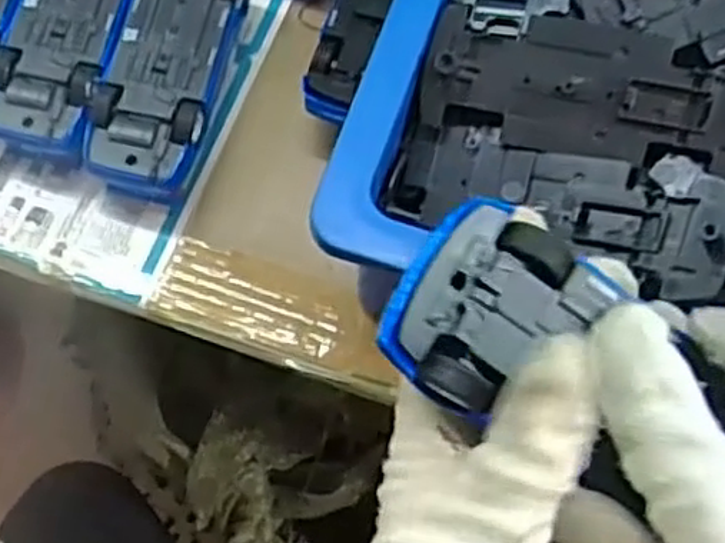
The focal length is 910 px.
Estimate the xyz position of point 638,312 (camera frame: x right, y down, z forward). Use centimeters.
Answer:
(7.1, 1.1, 24.5)

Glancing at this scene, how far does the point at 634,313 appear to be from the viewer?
9.62 inches

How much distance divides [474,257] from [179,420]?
43.1 centimetres

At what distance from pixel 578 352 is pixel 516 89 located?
172mm

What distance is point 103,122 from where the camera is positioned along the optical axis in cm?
41.2

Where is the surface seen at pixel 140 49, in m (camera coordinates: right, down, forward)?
(-0.105, -0.103, 0.426)

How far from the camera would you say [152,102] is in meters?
0.417

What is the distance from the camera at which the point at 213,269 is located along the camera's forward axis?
43.0 cm

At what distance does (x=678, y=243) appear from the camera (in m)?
0.326

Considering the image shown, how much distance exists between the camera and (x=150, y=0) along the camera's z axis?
17.14 inches

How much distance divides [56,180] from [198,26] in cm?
10.2

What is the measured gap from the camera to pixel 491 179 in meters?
0.363

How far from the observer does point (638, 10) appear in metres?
0.357

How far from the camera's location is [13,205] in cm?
43.6

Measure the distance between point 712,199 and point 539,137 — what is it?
68 millimetres

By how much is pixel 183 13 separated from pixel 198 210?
0.093 metres

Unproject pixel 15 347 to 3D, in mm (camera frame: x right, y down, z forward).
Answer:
(-436, 96, 1093)
